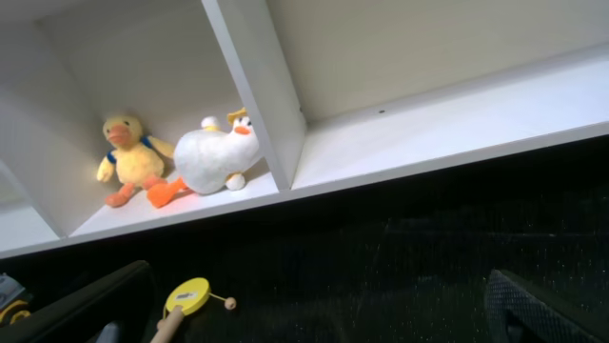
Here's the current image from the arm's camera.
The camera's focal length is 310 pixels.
1. Pushing the wooden handle from its left side in the image, would it travel toward the middle or the edge of the photo?
the middle
2. Where would you grab the wooden handle, its right or left side, to pull it in toward the middle of the image?
right
